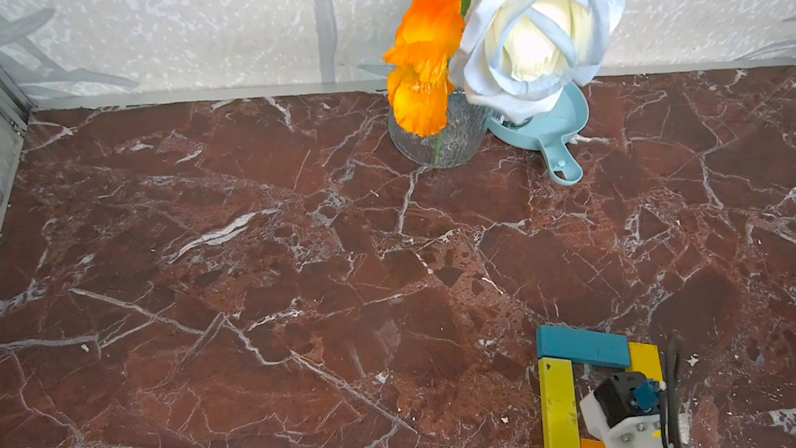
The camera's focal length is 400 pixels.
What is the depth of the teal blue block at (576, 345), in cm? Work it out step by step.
Physical span ≈ 9.6 cm
Edge pixels: (536, 340), (629, 353)
Span in pixels = √((629 − 536)² + (353 − 340)²) = 94 px
Depth = focal length × physical span ÷ span in pixels = 400 × 9.6 ÷ 94 = 40.9 cm
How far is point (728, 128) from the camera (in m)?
0.577
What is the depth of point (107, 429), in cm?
35.2
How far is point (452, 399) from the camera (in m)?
0.389
